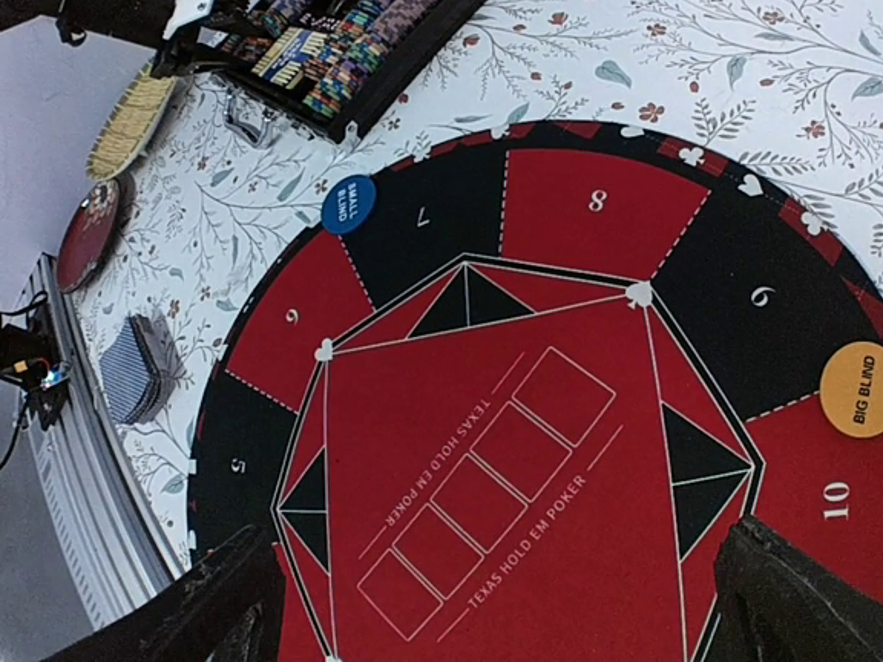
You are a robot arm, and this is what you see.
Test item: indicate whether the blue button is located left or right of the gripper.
left
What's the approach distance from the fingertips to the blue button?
29.9 cm
